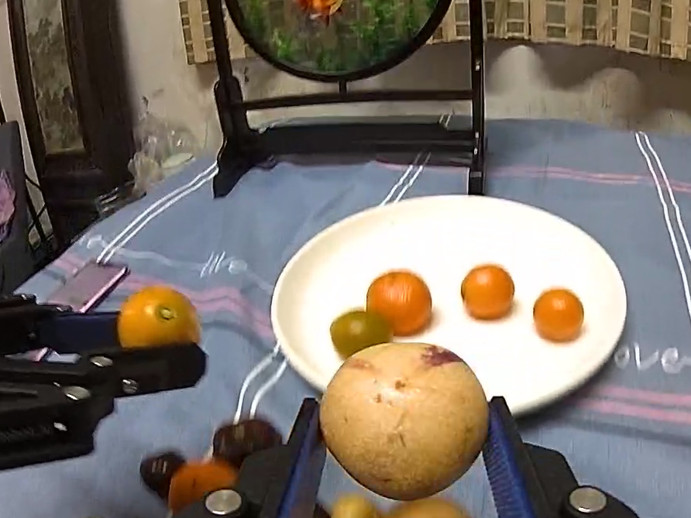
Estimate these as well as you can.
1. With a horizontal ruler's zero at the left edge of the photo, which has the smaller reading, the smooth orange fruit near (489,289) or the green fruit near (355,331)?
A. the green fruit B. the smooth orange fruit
A
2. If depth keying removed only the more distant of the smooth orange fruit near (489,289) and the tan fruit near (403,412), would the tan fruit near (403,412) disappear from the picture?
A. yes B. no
B
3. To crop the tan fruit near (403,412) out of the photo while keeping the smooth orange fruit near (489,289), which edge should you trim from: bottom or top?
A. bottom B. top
A
